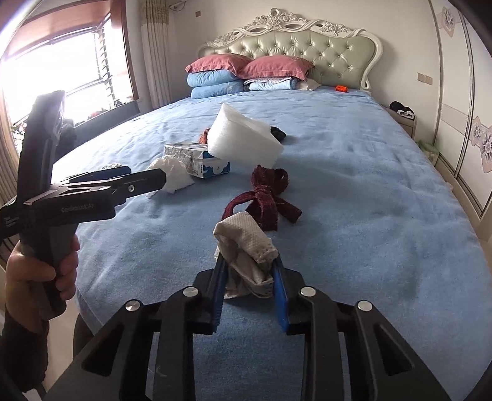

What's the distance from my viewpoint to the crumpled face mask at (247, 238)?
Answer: I'd estimate 10.9 centimetres.
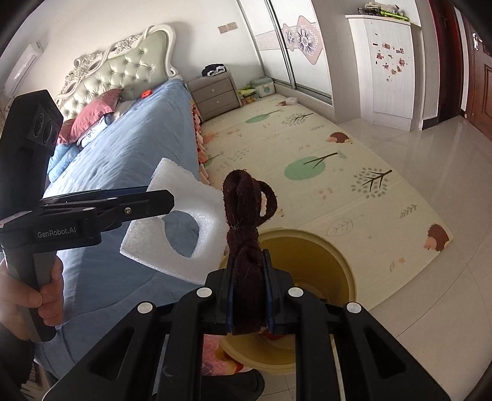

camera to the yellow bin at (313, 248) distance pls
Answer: Its depth is about 37.7 centimetres.
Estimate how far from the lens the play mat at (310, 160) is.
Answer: Roughly 91.9 centimetres.
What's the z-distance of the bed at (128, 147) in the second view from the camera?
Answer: Close to 38.5 centimetres.
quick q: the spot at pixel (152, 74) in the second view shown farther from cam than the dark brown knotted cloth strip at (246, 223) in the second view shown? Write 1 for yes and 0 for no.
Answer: 1
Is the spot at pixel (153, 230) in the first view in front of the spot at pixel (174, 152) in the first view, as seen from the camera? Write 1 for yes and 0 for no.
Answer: 1
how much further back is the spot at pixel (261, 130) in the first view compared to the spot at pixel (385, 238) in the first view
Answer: That's about 9.0 centimetres.
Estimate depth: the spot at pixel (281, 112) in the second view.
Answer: 140.3 centimetres.
